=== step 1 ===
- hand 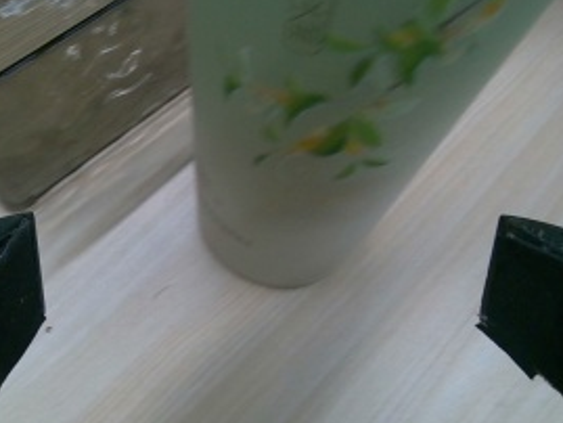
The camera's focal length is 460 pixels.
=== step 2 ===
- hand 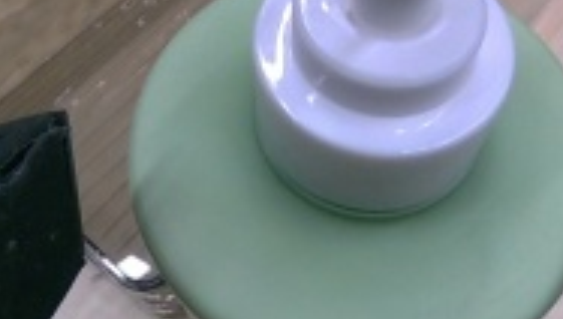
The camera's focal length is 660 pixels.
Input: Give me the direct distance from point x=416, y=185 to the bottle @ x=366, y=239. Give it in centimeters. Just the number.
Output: 1.5
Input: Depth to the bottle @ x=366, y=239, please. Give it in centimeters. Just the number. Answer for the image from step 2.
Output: 10.2
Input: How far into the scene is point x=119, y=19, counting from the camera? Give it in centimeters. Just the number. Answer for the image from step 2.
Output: 34.5
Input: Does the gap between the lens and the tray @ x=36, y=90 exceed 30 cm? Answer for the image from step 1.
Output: no
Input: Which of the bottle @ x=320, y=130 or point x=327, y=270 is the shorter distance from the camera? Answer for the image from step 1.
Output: bottle @ x=320, y=130
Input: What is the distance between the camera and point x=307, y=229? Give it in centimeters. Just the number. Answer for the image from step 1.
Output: 15.8
